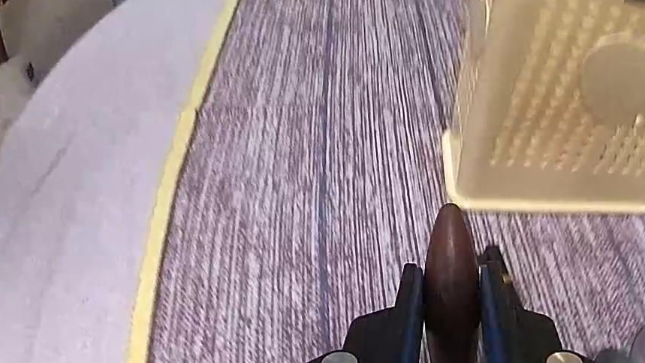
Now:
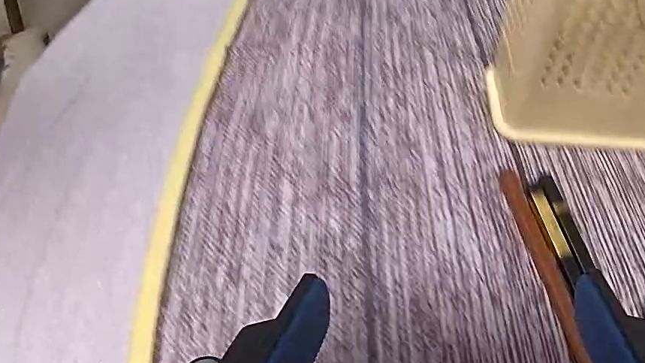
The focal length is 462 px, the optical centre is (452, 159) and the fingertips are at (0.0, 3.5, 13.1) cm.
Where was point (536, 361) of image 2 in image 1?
out of view
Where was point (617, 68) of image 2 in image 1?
[566, 145]
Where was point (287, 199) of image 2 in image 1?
[254, 273]
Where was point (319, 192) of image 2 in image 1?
[282, 266]
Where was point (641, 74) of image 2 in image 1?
[590, 148]
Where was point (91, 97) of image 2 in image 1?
[73, 155]
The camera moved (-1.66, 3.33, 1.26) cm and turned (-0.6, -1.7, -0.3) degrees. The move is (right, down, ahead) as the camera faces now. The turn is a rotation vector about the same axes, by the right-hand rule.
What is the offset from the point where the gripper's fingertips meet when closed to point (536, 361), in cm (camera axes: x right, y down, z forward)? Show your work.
Same point in image 1: out of view, so can't triangulate
Depth by eye ≈ 15.6 cm
Right of the camera ≈ 3.1 cm
Down from the camera ≈ 7.4 cm
Offset = (right, down, depth) - fingertips = (3.1, 7.4, 15.6) - (0.0, 3.5, 13.1) = (3.1, 3.9, 2.5) cm
Between the fingers? no
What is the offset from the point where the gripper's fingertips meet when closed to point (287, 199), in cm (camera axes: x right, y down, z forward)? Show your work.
Same point in image 1: (254, 273)
Lens distortion: too large to triangulate
Depth by eye ≈ 18.8 cm
Right of the camera ≈ -7.0 cm
Down from the camera ≈ 1.7 cm
Offset = (right, down, depth) - fingertips = (-7.0, 1.7, 18.8) - (0.0, 3.5, 13.1) = (-7.0, -1.8, 5.7) cm
Between the fingers? no
